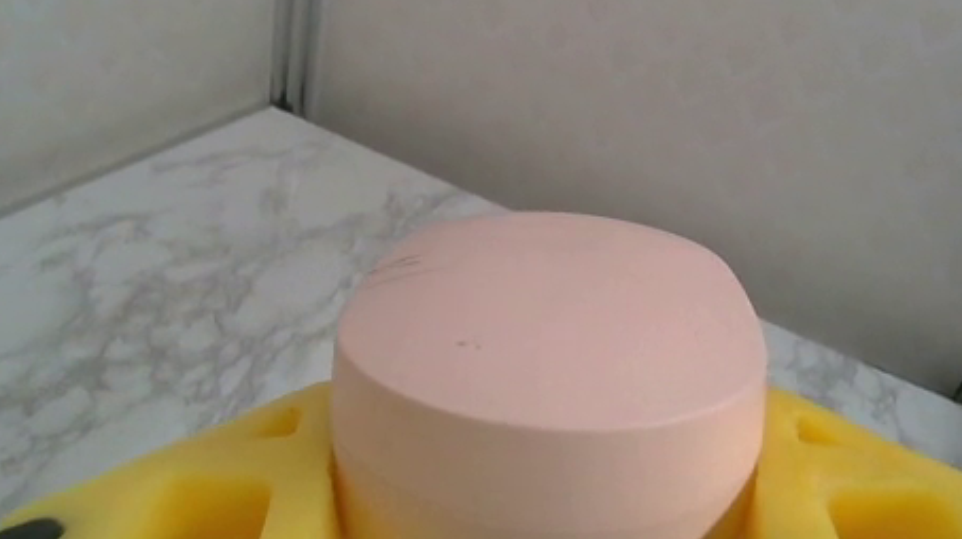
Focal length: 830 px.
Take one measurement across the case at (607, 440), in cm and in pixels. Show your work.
Actual size ≈ 3.4 cm
Opposite edges: (332, 420), (758, 451)
Size in pixels = √((758 - 332)² + (451 - 420)²) = 427 px
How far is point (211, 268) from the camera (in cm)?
61.1
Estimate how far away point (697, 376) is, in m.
0.063
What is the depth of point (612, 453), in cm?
5.7
